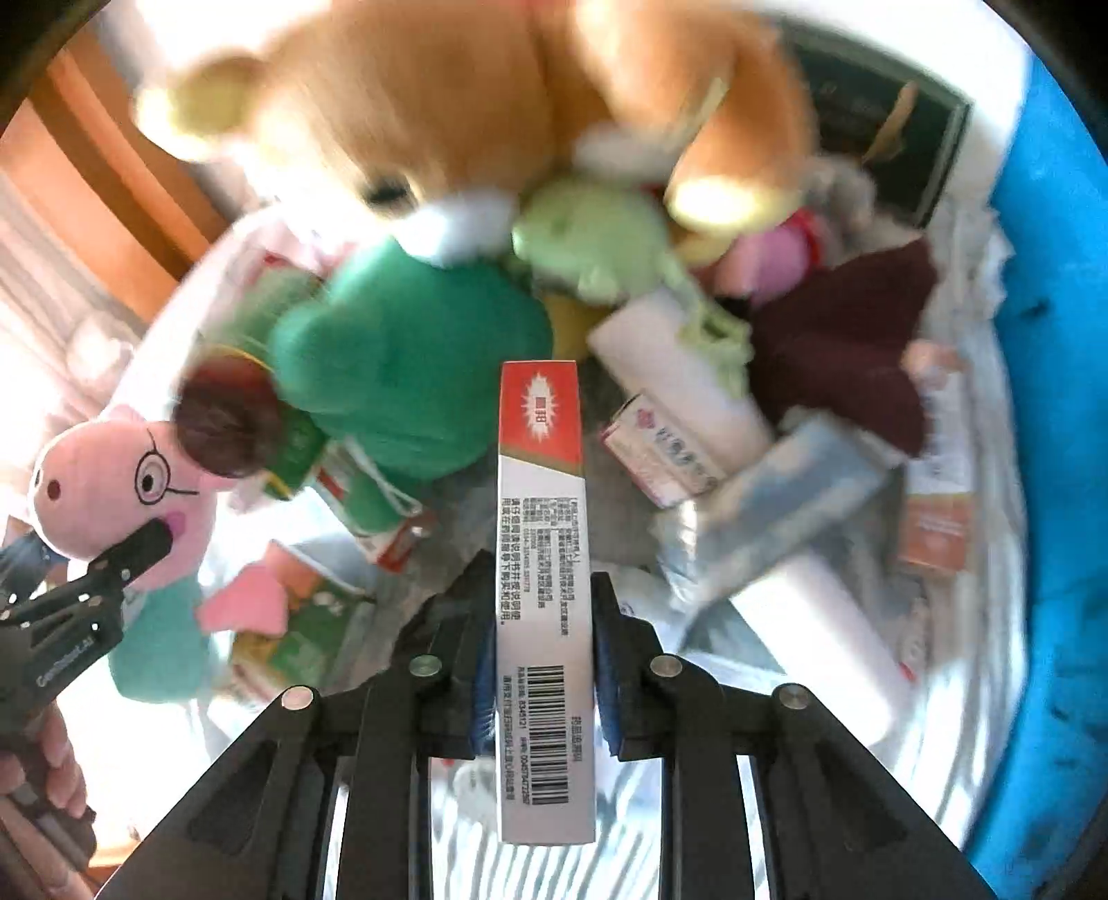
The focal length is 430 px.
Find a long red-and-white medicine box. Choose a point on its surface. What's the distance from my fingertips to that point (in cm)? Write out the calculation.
Where the fingertips would meet: pixel (551, 586), depth ≈ 12.9 cm
Long red-and-white medicine box: pixel (541, 485), depth ≈ 11.0 cm
Forward = object depth − fingertip depth = 11.0 − 12.9 = -1.9 cm
Right of the fingertips ≈ -0.3 cm
Down from the fingertips ≈ -3.2 cm
Distance = √(forward² + right² + down²) = √((-1.9)² + (-0.3)² + (-3.2)²) = 3.7 cm
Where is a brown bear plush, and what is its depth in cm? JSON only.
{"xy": [485, 104], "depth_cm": 7.6}
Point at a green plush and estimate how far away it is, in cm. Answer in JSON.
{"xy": [409, 374], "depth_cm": 14.4}
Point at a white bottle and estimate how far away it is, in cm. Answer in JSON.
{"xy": [818, 624], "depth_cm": 13.8}
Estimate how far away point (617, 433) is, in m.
0.173
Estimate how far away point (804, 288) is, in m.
0.166
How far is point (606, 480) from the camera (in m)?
0.208
